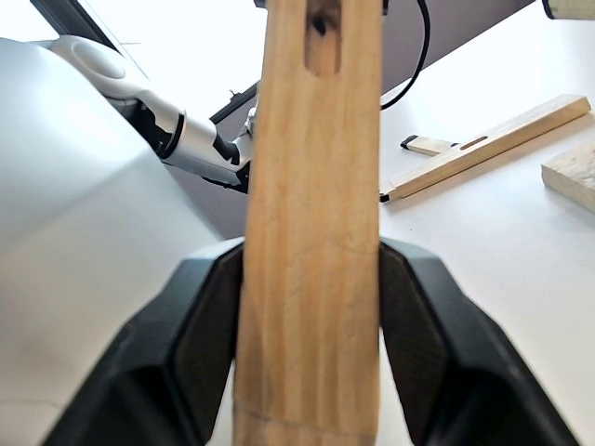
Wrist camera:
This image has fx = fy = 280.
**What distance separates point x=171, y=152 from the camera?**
32.2 cm

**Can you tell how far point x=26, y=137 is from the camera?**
14.0 cm

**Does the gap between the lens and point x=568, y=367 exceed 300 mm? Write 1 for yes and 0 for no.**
0

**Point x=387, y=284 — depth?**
8.0 cm

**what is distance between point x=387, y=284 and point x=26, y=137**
18.5 cm

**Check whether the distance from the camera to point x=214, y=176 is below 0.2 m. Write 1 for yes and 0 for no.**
0

